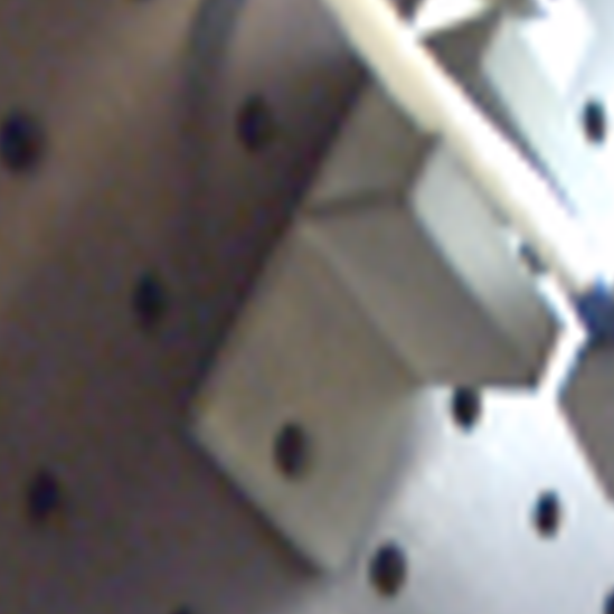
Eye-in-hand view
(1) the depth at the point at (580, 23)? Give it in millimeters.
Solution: 174 mm
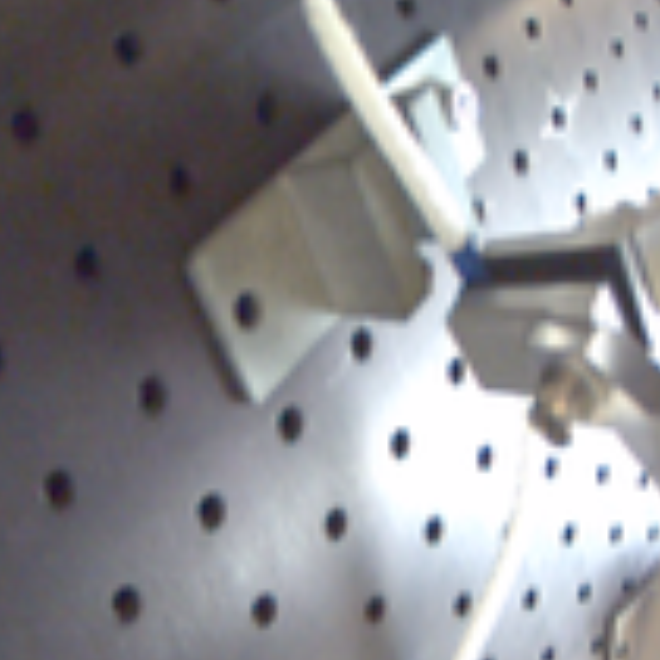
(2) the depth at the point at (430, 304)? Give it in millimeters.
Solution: 182 mm
